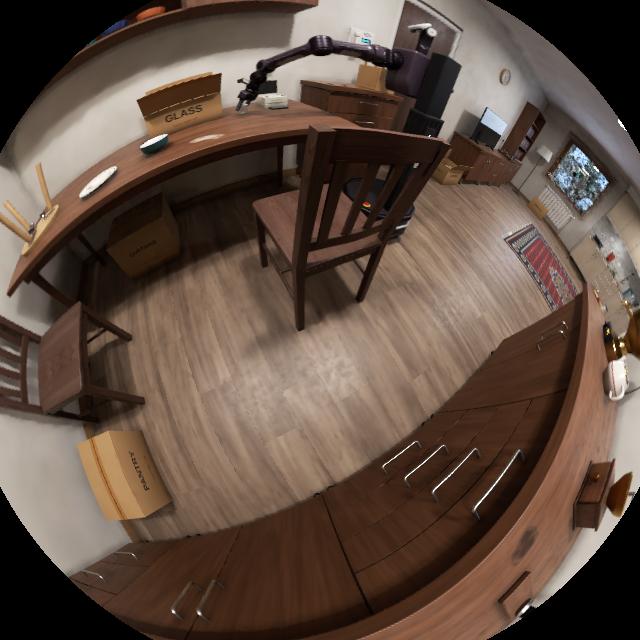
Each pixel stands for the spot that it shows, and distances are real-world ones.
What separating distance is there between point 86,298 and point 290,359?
172.5cm

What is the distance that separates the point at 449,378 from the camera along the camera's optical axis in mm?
1070

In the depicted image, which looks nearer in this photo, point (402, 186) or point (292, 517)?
point (292, 517)

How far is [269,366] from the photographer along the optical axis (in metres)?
1.005

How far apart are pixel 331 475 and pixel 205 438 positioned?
612 millimetres

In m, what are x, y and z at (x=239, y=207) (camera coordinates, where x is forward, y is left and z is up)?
(1.436, 0.617, 0.863)

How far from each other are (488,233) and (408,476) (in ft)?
8.288

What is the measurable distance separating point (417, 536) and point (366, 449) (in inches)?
26.12

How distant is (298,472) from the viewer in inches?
32.02

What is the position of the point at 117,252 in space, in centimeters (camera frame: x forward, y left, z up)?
(85.4, 121.3, 40.4)

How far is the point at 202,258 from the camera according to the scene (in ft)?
3.979

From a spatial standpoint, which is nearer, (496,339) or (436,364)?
(436,364)

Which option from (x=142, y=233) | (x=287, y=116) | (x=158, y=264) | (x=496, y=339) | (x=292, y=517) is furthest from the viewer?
(x=496, y=339)

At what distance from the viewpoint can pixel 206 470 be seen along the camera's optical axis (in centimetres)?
75.3

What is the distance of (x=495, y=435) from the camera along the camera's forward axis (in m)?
0.396

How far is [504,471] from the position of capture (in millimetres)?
229

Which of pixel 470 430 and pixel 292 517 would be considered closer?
pixel 470 430

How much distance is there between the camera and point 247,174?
1.460m

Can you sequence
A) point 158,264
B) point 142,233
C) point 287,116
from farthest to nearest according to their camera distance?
point 158,264, point 142,233, point 287,116

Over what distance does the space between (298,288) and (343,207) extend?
0.426 m

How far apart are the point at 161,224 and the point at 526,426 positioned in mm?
1758

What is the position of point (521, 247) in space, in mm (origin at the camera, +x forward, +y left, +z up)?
(1858, -2635, 948)

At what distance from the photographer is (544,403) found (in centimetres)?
32.0
